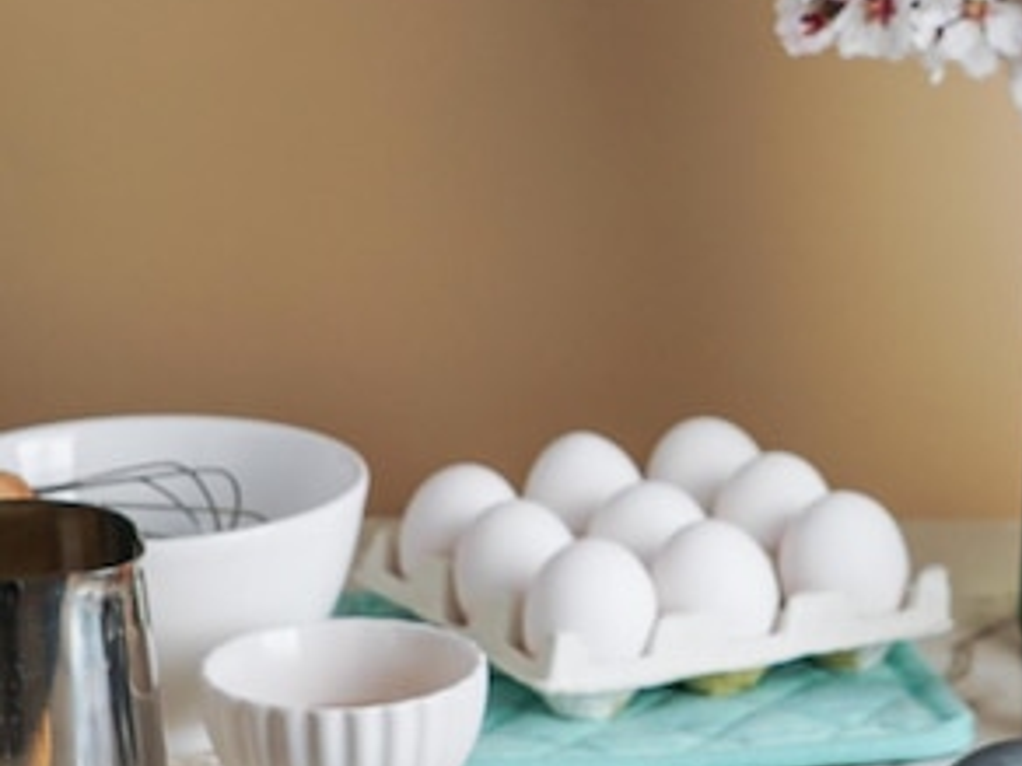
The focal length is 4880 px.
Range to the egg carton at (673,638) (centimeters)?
167.0 cm.
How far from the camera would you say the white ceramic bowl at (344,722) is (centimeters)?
150.5 cm.
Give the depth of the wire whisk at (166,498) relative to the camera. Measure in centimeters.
174.5 cm.
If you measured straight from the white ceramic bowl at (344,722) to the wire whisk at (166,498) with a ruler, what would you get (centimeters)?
26.2 cm.
